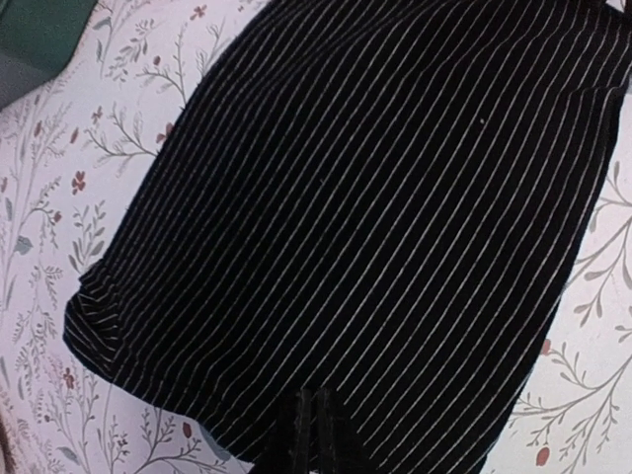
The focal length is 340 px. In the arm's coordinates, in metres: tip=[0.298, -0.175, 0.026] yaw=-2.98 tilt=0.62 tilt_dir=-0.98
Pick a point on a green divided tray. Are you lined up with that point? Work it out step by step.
Green divided tray: pixel (46, 53)
Going straight down, the gripper lands at: (314, 402)
Gap right in the image: about -0.221 m
Gap up in the image: about 0.204 m
Image right, in the arm's axes = (cos(yaw), sin(yaw)) = (cos(-2.98), sin(-2.98)) = (-0.987, -0.161)
Image up, in the arm's axes = (-sin(yaw), cos(yaw)) = (0.161, -0.987)
Move = gap right * image right + gap up * image up = -0.221 * (-0.987, -0.161) + 0.204 * (0.161, -0.987) = (0.251, -0.166) m
Goal = tip + move = (0.298, -0.175) + (0.251, -0.166) = (0.549, -0.341) m
Distance to move = sqrt(0.251^2 + (-0.166)^2) = 0.301 m
Lined up (within 0.02 m)? 0.301 >= 0.02, so no
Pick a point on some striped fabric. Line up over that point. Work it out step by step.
Striped fabric: pixel (354, 221)
Going straight down, the gripper lands at: (314, 402)
Gap right in the image: about 0.008 m
Gap up in the image: about 0.057 m
Image right, in the arm's axes = (cos(yaw), sin(yaw)) = (cos(-2.98), sin(-2.98)) = (-0.987, -0.161)
Image up, in the arm's axes = (-sin(yaw), cos(yaw)) = (0.161, -0.987)
Move = gap right * image right + gap up * image up = 0.008 * (-0.987, -0.161) + 0.057 * (0.161, -0.987) = (0.001, -0.058) m
Goal = tip + move = (0.298, -0.175) + (0.001, -0.058) = (0.299, -0.233) m
Distance to move = sqrt(0.001^2 + (-0.058)^2) = 0.058 m
Lined up already (within 0.02 m)? 0.058 >= 0.02, so no
